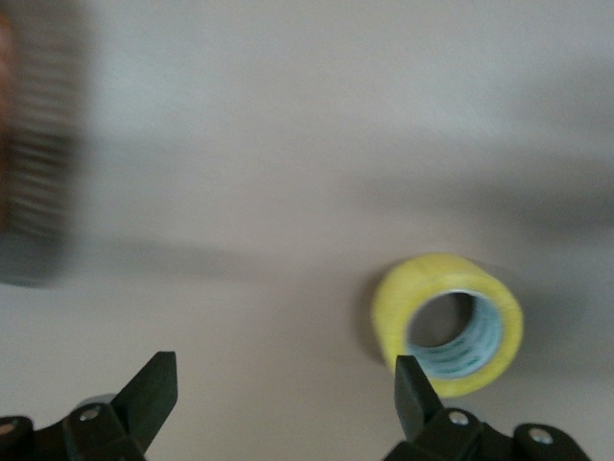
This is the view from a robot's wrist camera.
To be in line with the tape at x=459, y=367, the fingertips should slide 136 millimetres to the right.
Projected onto the approach axis, the distance from the fingertips to the tape at x=459, y=367 comes to 143 millimetres.
